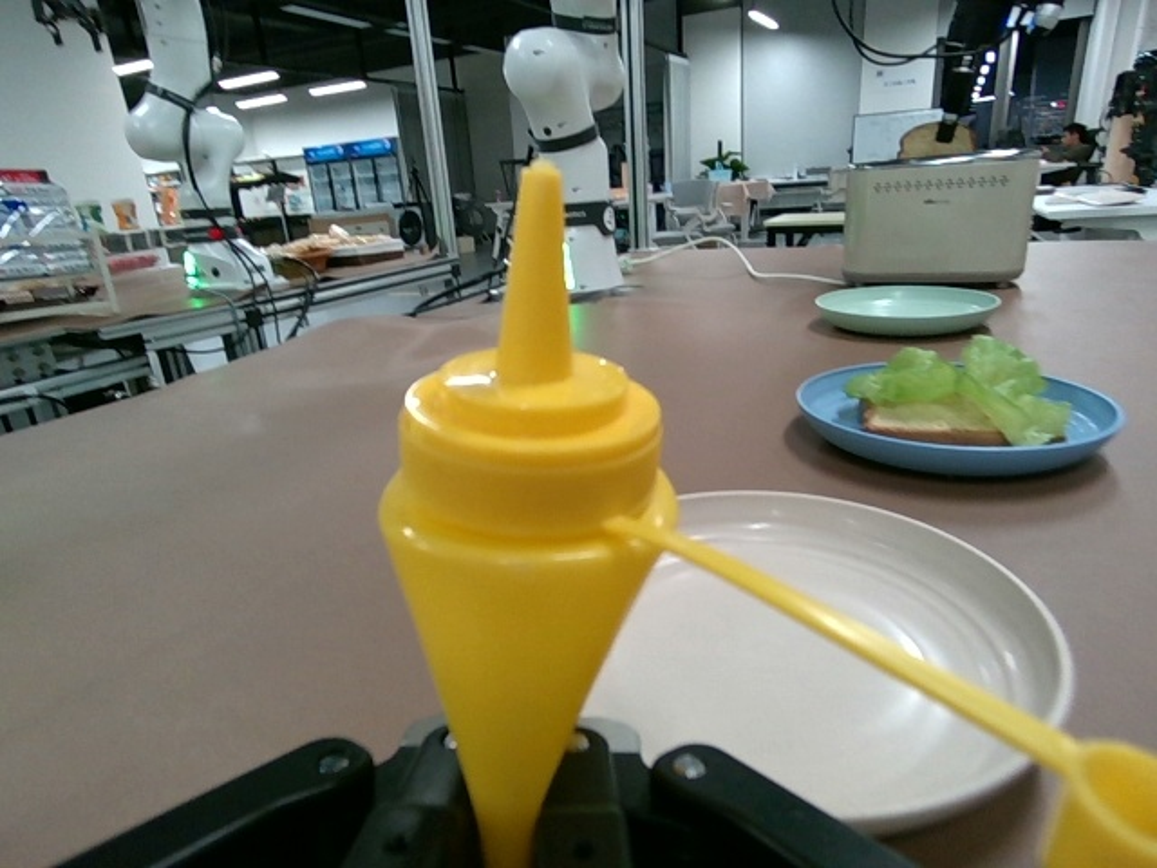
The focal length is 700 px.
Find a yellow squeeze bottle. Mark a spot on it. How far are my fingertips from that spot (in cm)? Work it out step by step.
Where the fingertips would meet: at (537, 691), depth ≈ 16.4 cm
Yellow squeeze bottle: at (532, 438), depth ≈ 8.9 cm
Forward = object depth − fingertip depth = 8.9 − 16.4 = -7.5 cm
Right of the fingertips ≈ 0.4 cm
Down from the fingertips ≈ -6.0 cm
Distance = √(forward² + right² + down²) = √((-7.5)² + 0.4² + (-6.0)²) = 9.6 cm
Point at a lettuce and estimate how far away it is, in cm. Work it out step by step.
Pixel: (995, 378)
Edge pixels: (891, 358), (1070, 410)
Size in pixels = √((1070 − 891)² + (410 − 358)²) = 186 px
True size ≈ 12.7 cm
Distance = focal length × true size / size in pixels = 700 × 12.7 / 186 = 47.8 cm
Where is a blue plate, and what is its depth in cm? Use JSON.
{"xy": [825, 393], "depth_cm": 52.9}
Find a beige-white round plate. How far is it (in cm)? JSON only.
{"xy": [709, 668], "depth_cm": 26.7}
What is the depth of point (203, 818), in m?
0.098
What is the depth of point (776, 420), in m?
0.532
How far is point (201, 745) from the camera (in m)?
0.252
